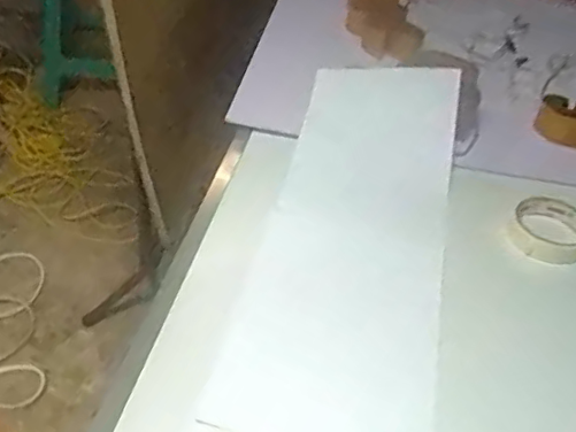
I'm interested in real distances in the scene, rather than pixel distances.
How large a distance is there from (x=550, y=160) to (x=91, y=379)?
1.031 m

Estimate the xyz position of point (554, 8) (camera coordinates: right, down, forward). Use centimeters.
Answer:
(48.1, -37.5, 125.7)

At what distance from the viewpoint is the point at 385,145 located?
3.960ft

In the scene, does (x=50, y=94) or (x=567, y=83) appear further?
(x=50, y=94)

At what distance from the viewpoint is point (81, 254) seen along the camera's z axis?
5.961 feet

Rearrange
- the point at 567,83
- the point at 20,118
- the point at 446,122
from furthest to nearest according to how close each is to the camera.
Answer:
the point at 20,118 > the point at 567,83 > the point at 446,122

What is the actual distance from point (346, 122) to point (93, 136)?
1178mm

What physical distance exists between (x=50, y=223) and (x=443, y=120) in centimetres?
124.0

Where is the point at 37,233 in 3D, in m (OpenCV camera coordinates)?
(-0.692, 0.049, 1.865)

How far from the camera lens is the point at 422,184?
1.200m

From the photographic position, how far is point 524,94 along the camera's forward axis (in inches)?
39.97

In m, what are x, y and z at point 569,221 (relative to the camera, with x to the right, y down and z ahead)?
(0.324, 0.006, 0.803)

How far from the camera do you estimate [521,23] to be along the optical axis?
126.6cm

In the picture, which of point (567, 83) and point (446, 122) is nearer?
point (446, 122)

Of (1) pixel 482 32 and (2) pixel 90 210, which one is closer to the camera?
(1) pixel 482 32

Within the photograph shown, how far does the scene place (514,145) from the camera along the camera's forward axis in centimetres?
92.9

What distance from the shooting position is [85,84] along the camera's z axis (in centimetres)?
215.3

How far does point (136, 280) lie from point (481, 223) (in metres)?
0.999

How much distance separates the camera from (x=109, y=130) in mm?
2107

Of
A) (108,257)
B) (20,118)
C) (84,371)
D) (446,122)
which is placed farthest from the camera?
(20,118)

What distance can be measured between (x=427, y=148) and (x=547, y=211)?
13.35 inches

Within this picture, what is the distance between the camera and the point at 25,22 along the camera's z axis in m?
2.269

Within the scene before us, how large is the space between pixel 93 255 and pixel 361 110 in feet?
3.088
